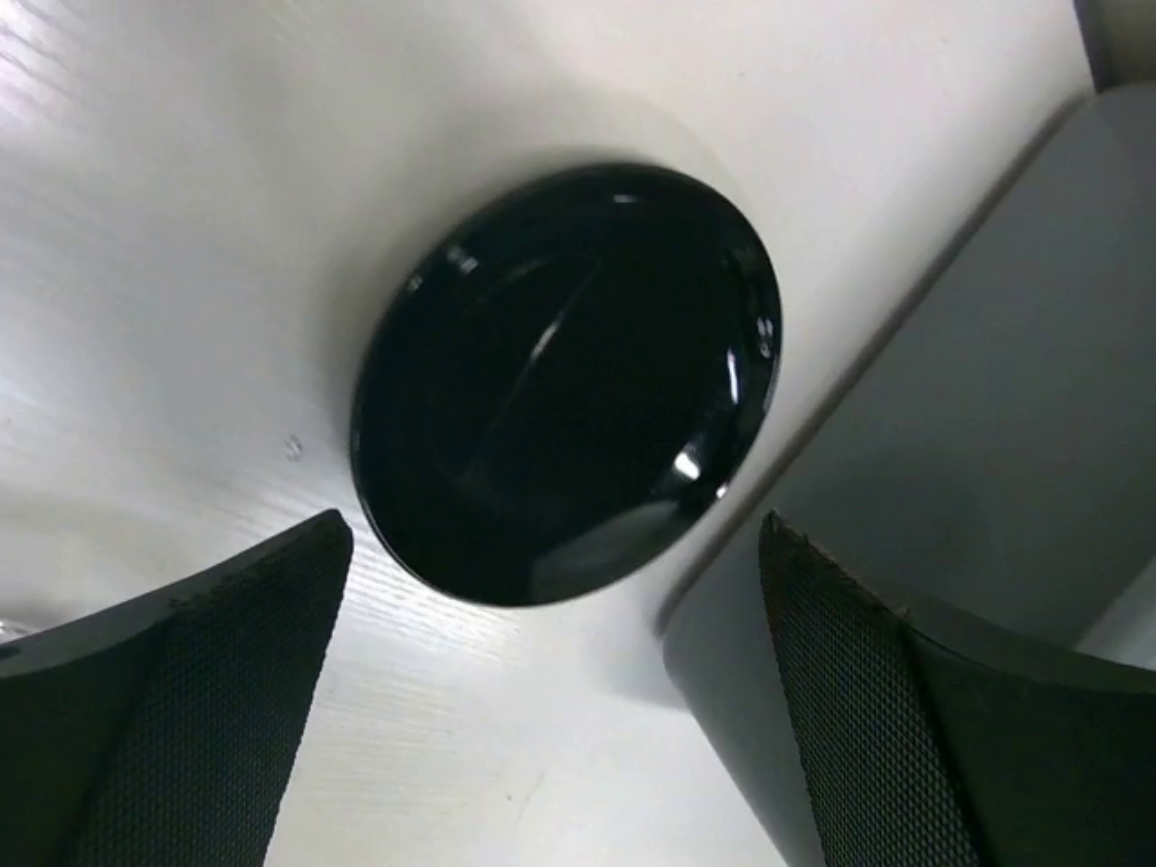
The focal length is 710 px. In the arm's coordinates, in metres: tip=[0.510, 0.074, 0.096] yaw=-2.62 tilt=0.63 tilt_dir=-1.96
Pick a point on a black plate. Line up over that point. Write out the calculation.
Black plate: at (568, 374)
Going straight down, the gripper lands at: (442, 402)
Error right in the picture ~ 0.039 m
Error up in the picture ~ 0.001 m
Picture right, in the arm's axes = (cos(yaw), sin(yaw)) = (cos(-2.62), sin(-2.62)) = (-0.867, -0.498)
Picture up, in the arm's axes = (-sin(yaw), cos(yaw)) = (0.498, -0.867)
Move = error right * picture right + error up * picture up = 0.039 * (-0.867, -0.498) + 0.001 * (0.498, -0.867) = (-0.033, -0.020) m
Goal = tip + move = (0.510, 0.074) + (-0.033, -0.020) = (0.477, 0.054) m
Distance to move = sqrt((-0.033)**2 + (-0.020)**2) = 0.039 m
Lined up before moving (within 0.02 m)? 0.039 >= 0.02, so no
